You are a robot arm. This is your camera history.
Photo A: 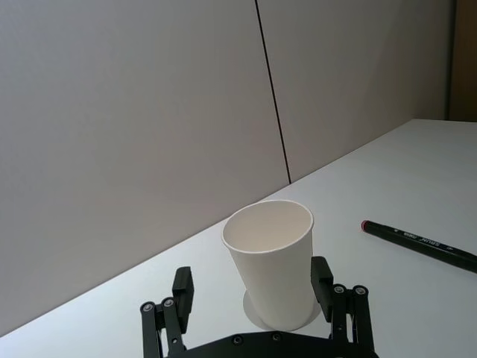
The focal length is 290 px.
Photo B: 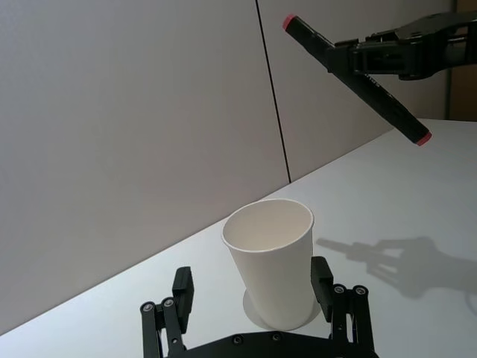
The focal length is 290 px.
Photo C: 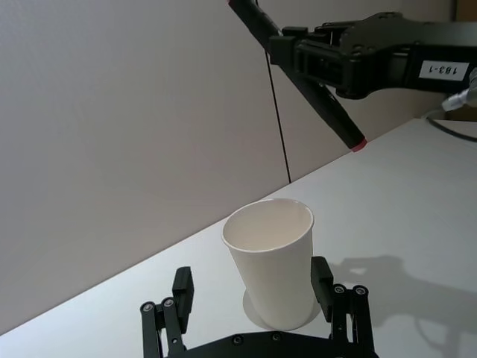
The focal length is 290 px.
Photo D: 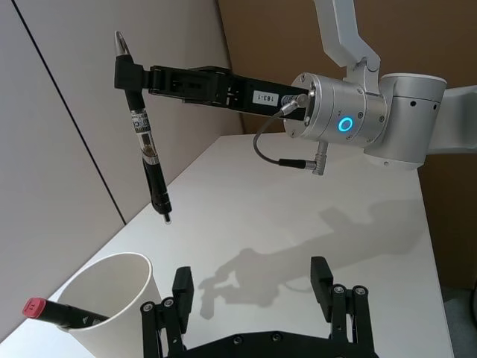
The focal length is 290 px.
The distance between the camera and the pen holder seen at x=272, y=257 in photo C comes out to 0.246 metres.
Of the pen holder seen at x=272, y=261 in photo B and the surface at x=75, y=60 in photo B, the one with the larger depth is the surface at x=75, y=60 in photo B.
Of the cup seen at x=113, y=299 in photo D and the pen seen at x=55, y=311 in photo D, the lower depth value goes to the pen.
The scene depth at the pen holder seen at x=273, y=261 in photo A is 0.248 metres.
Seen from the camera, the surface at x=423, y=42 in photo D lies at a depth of 0.655 metres.
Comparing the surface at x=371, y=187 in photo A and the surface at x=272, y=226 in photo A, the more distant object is the surface at x=371, y=187 in photo A.
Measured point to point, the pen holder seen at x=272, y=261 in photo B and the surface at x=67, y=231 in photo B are 0.296 metres apart.
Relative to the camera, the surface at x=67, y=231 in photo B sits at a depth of 0.391 metres.
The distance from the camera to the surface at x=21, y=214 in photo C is 0.359 metres.
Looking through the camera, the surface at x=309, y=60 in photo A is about 0.532 metres away.
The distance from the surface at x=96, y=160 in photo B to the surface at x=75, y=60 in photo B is 0.125 metres.
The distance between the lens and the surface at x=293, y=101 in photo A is 0.537 metres.
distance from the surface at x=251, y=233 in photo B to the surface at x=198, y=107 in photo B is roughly 0.225 metres
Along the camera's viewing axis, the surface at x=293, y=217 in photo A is 0.302 metres out.
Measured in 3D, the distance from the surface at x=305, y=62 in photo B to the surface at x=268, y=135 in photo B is 0.150 metres.
